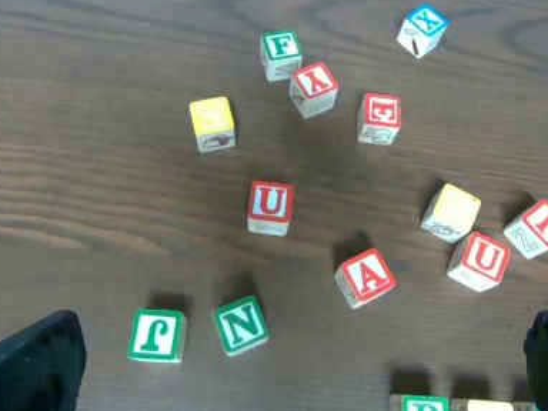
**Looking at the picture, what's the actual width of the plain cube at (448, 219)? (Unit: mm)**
Roughly 34 mm.

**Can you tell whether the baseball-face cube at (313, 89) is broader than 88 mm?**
No

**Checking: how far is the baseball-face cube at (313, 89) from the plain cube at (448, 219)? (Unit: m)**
My estimate is 0.147 m.

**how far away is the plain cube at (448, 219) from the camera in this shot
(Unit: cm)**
About 34.4 cm from the camera.

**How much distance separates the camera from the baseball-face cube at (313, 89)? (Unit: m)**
Maybe 0.380 m.

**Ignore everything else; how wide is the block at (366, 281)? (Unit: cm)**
I'd say 3.7 cm.

